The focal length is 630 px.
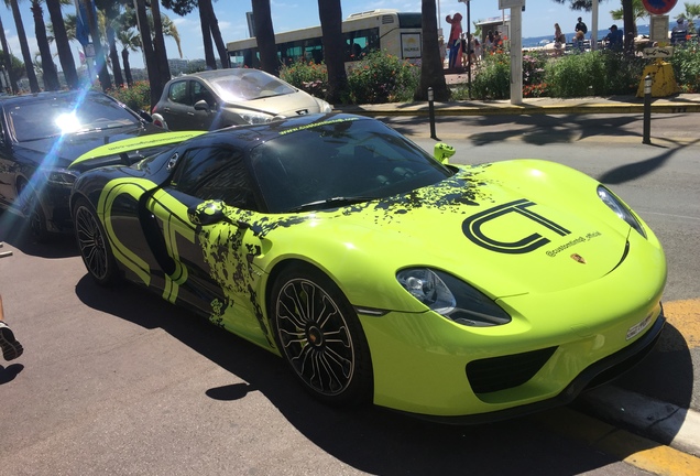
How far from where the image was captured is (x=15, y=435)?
10.6ft

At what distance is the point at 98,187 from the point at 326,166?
2136 mm

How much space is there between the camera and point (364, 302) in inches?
106

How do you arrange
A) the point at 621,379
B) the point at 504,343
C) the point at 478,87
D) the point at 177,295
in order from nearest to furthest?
the point at 504,343 < the point at 621,379 < the point at 177,295 < the point at 478,87

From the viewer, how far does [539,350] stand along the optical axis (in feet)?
8.27

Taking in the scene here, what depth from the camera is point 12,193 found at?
279 inches

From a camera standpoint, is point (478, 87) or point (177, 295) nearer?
point (177, 295)

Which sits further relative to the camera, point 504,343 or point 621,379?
point 621,379

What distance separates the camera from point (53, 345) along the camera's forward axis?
4277 mm

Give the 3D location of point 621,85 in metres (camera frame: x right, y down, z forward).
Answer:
(6.69, -3.76, 15.43)

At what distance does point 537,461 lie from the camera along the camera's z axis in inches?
101

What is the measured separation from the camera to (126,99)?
104ft

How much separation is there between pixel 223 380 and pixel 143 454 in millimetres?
686

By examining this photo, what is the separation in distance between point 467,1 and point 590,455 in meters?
15.8

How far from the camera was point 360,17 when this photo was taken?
2802 centimetres

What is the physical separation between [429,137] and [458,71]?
57.3ft

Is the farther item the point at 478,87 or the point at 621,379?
the point at 478,87

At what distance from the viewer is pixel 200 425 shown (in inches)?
122

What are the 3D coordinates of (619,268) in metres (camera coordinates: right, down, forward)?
(1.25, 0.14, 2.90)

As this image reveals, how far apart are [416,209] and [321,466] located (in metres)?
1.35

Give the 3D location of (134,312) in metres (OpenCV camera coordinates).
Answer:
(-1.61, 0.56, 4.69)

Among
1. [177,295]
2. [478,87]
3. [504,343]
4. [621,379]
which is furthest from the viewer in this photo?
[478,87]

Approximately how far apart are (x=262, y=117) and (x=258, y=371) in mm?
7206
